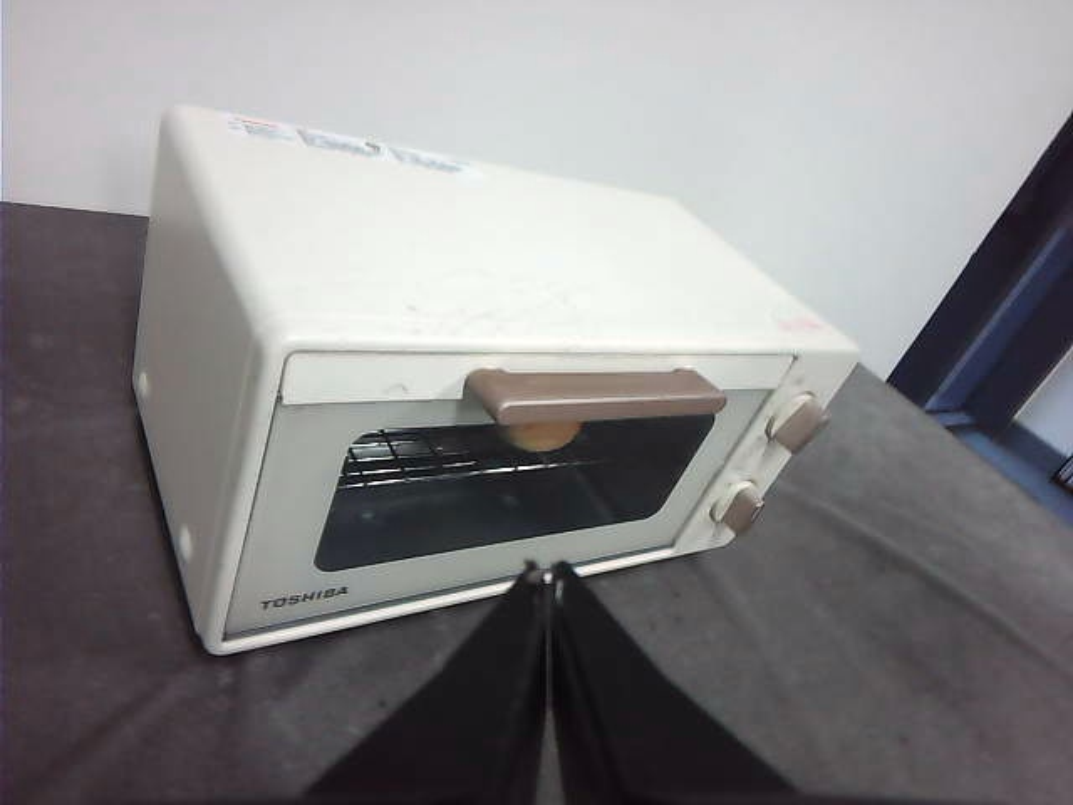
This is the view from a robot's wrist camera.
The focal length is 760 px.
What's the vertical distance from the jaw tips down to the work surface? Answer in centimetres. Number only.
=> 26.4
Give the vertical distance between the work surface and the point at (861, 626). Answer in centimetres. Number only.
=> 0.0
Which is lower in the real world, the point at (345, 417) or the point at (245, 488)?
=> point at (245, 488)
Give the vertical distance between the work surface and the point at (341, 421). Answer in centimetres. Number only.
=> 16.6
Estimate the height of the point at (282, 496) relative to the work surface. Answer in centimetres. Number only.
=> 12.6
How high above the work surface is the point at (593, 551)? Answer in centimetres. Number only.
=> 4.6
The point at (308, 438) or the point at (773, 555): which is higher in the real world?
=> point at (308, 438)
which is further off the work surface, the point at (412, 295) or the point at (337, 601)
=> point at (412, 295)
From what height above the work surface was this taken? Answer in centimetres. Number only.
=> 35.0
